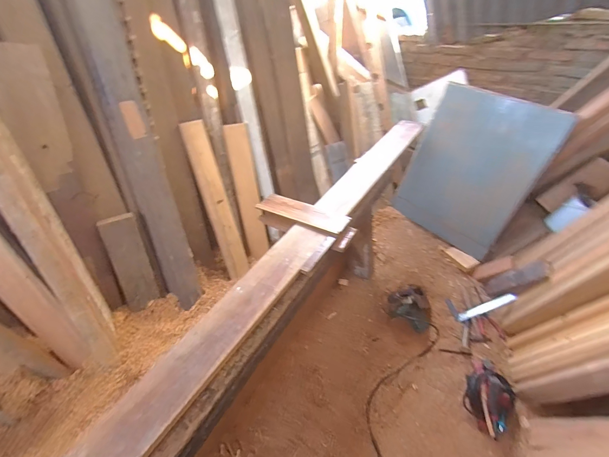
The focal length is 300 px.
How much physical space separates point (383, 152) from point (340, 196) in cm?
41.0

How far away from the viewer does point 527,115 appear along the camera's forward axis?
4.827ft

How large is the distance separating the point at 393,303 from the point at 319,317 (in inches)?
14.95

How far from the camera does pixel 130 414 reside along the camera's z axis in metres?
0.703

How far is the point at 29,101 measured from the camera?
0.915m

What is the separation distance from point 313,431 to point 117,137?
1372 millimetres

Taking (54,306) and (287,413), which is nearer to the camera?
(54,306)

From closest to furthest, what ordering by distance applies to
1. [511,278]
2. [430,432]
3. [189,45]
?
1. [430,432]
2. [189,45]
3. [511,278]

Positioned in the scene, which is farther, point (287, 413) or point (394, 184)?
point (394, 184)

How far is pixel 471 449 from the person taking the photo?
1154 millimetres

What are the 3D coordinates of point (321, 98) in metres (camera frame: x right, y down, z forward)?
(0.100, -0.789, 1.837)

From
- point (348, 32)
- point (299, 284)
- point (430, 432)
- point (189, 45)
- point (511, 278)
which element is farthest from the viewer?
point (348, 32)

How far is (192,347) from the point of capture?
824 mm

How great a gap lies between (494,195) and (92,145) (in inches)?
73.33

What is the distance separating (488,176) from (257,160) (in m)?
1.247

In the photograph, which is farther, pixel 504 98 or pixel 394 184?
pixel 394 184

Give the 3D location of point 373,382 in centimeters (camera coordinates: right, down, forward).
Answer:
(30.5, 68.4, 135.1)

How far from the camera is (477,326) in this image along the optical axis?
4.837 ft

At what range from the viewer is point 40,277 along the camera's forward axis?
3.254ft

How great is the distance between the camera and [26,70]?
0.909 meters

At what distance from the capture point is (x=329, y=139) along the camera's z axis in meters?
1.918

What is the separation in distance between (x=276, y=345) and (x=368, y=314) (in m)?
0.497

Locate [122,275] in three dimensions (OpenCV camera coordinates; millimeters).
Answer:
(-701, 183, 1170)
